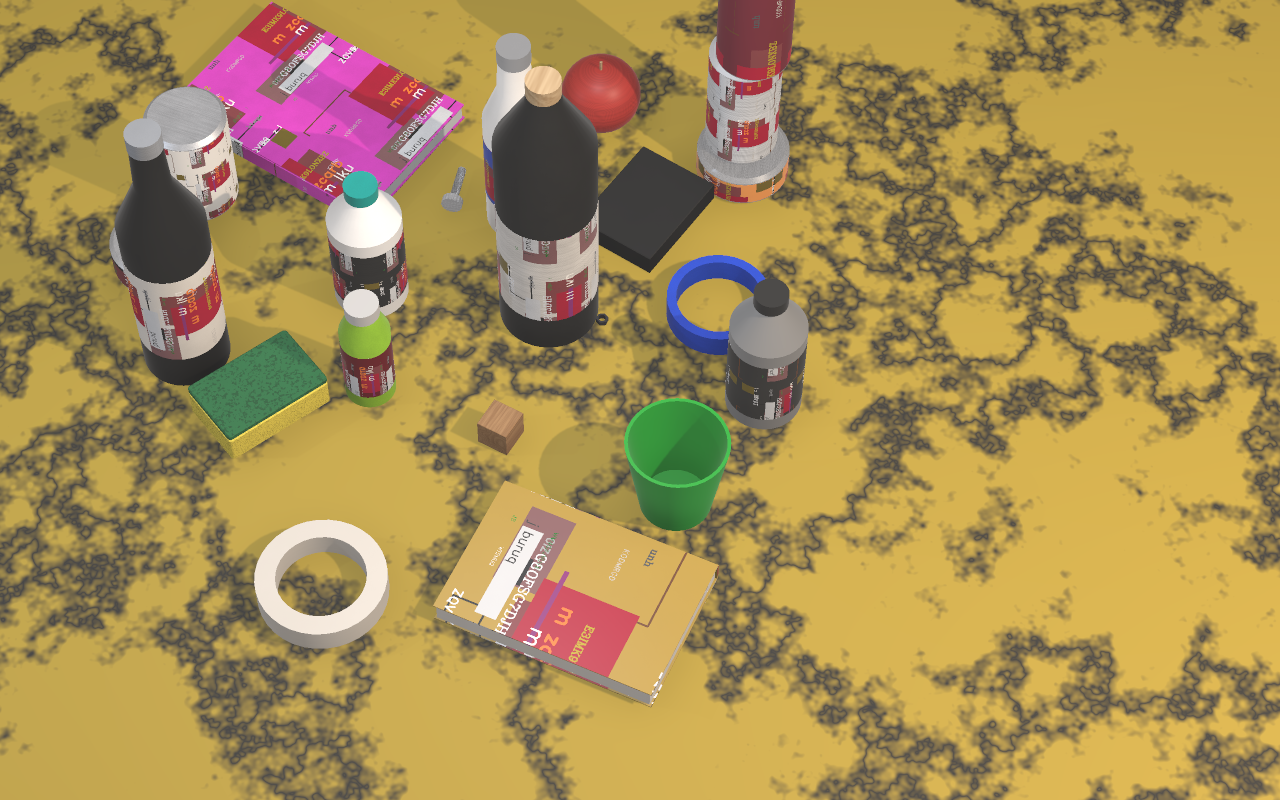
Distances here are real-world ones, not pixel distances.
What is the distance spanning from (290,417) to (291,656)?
0.229 meters

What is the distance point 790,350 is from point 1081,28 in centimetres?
55.7

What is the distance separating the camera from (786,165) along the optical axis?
2.630m

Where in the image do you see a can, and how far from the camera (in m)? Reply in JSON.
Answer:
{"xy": [740, 114], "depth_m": 2.557}

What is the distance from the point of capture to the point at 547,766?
2.314 metres

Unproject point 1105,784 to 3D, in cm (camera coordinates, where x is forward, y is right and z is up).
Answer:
(231.1, 37.4, -30.9)

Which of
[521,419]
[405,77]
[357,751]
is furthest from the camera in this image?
[405,77]

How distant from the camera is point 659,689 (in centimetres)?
235.4

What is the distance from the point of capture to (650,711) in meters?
2.343

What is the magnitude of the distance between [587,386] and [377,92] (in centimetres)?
37.5

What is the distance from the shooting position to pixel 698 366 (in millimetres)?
2536

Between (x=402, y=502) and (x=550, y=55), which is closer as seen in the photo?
(x=402, y=502)

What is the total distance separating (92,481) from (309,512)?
19.0cm

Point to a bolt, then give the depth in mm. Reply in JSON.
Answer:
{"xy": [453, 197], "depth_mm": 2615}

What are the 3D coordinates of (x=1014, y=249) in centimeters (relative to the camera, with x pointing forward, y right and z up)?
(261.2, 34.0, 13.7)

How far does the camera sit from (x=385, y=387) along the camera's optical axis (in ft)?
8.177

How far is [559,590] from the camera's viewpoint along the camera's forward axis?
238.2cm

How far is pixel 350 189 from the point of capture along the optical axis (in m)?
2.452

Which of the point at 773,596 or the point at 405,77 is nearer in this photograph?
the point at 773,596
